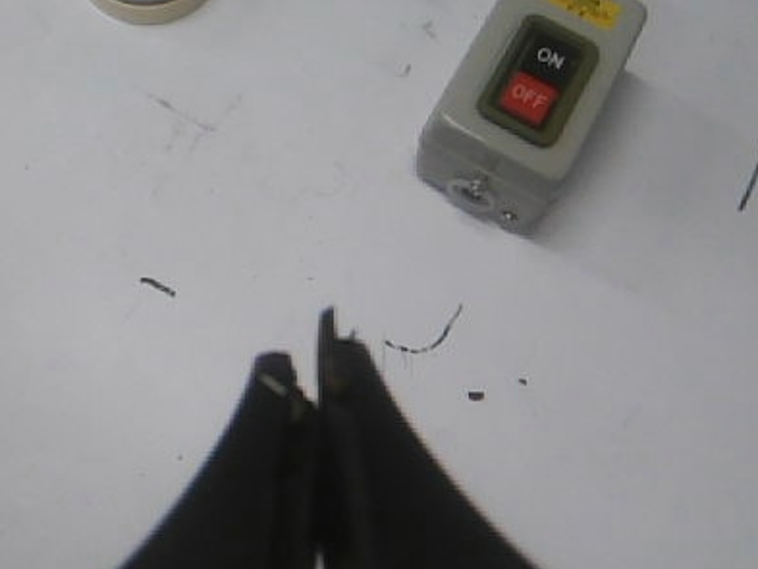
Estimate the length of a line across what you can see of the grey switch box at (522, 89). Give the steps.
Real size ≈ 5.4 cm
Edges: (464, 59), (590, 125)
Size in the image = √((590 − 464)² + (125 − 59)²) = 142 px
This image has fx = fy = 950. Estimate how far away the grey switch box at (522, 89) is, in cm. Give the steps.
Depth = focal length × real size ÷ size in the image = 950 × 5.4 ÷ 142 = 36.1 cm
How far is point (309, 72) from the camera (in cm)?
42.1
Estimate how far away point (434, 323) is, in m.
0.376
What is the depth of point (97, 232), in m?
0.381
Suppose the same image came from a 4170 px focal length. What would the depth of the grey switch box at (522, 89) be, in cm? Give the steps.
Depth = focal length × real size ÷ size in the image = 4170 × 5.4 ÷ 142 = 158.6 cm
